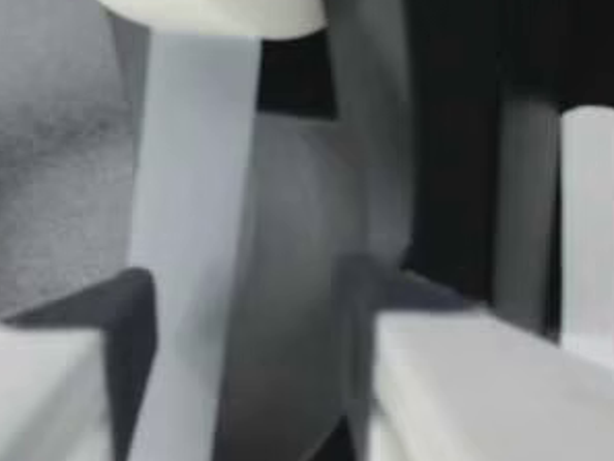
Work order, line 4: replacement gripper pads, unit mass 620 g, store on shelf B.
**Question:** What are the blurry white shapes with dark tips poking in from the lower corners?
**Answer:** Probably the gripper's fingers

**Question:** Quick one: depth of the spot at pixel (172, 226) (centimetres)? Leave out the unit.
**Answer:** 16.5

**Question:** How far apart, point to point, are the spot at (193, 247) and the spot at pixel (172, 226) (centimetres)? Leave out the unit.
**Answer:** 0.5

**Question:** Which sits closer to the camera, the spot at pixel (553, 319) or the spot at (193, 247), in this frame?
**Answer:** spot at (193, 247)

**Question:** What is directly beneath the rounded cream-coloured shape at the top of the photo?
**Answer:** A long pale grey strip

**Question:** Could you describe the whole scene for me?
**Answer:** It is a blurry close-up, mostly in greys, black and white. A long pale band runs down the left side past a rough grey surface, with dark and grey panels to the right. White shapes with dark tips, likely gripper fingers, reach in from the bottom corners.

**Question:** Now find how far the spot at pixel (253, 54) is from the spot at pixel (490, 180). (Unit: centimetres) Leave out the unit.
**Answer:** 3.6

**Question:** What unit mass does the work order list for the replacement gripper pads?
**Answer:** 620 g

